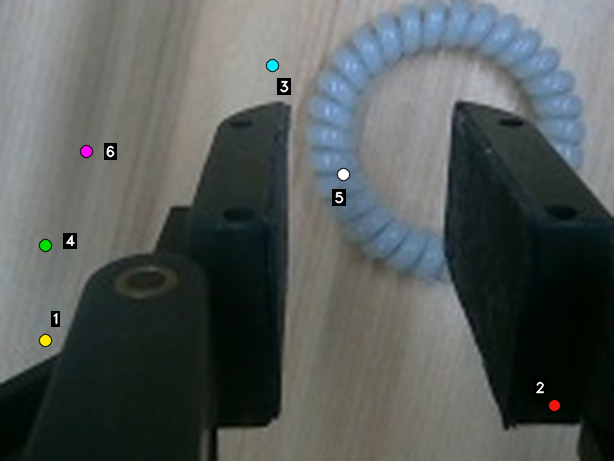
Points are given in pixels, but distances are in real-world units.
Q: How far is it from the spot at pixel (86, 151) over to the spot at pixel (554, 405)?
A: about 96 mm
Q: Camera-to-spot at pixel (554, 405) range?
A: about 84 mm
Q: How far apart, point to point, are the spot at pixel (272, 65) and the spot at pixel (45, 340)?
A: about 68 mm
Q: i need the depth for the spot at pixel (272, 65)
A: about 140 mm
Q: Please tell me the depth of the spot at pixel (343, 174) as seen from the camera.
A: about 140 mm
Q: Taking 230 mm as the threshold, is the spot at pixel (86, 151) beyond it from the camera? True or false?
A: false
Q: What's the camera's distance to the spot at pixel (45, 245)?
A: about 142 mm
